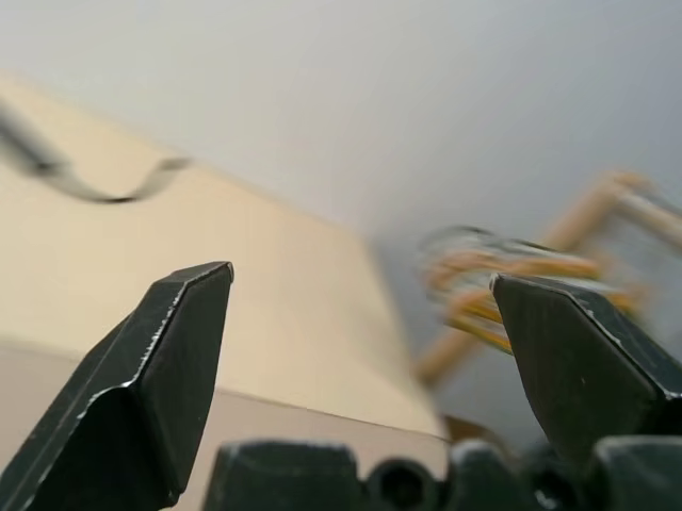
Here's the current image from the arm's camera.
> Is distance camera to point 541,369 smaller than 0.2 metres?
Yep.
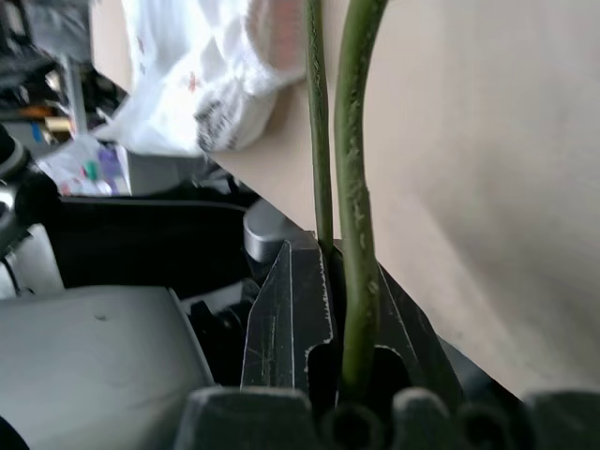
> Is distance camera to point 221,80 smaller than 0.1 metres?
Nope.
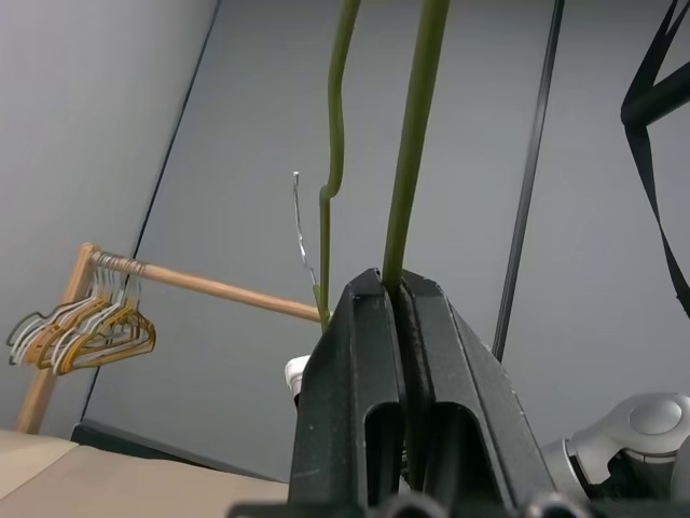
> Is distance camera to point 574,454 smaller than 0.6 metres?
Yep.
